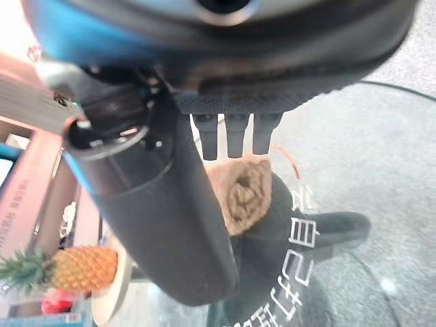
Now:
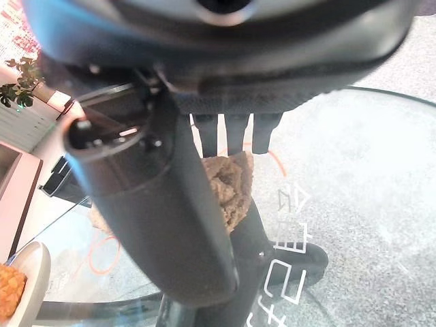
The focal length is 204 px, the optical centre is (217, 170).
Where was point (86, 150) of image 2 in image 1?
on the gripper
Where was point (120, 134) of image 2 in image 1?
on the gripper
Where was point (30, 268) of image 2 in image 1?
[118, 246]
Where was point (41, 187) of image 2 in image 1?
hidden
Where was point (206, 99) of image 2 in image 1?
on the gripper
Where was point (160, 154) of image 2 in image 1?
on the gripper
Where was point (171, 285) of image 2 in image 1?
on the gripper
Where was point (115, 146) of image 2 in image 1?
on the gripper
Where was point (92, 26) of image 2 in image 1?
on the gripper
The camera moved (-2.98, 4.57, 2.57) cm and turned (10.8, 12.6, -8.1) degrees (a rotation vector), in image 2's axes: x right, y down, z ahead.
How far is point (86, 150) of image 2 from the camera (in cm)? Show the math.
In image 1: it moves with the camera, so can't triangulate
Estimated depth ≈ 5.1 cm
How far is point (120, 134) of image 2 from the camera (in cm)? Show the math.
In image 1: it moves with the camera, so can't triangulate
Estimated depth ≈ 5.4 cm
